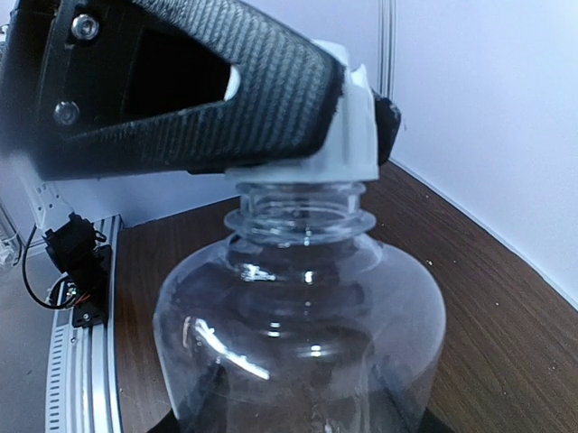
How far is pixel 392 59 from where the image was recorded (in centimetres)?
69.3

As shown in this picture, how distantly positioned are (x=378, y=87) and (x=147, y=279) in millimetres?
709

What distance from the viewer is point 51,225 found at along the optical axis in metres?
0.36

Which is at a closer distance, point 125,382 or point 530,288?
point 125,382

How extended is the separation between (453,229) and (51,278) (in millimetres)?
820

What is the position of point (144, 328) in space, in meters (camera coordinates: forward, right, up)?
(0.406, -0.225, -0.173)

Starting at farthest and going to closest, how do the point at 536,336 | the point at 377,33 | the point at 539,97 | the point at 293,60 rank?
the point at 377,33 > the point at 539,97 > the point at 536,336 > the point at 293,60

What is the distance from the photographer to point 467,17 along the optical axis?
449mm

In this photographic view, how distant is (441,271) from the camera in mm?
470

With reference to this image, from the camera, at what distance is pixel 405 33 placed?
2.035 ft

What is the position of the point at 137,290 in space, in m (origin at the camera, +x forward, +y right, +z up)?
(0.469, -0.267, -0.129)

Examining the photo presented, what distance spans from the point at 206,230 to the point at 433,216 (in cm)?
46.4

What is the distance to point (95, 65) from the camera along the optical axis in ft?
0.18

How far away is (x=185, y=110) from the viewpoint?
47 mm

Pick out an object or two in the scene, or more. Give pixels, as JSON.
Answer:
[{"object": "clear unlabelled bottle", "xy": [302, 316]}, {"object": "cap", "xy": [348, 135]}]

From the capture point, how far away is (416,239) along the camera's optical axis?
540mm

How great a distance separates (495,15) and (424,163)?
1.305ft

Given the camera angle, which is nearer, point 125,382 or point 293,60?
point 293,60
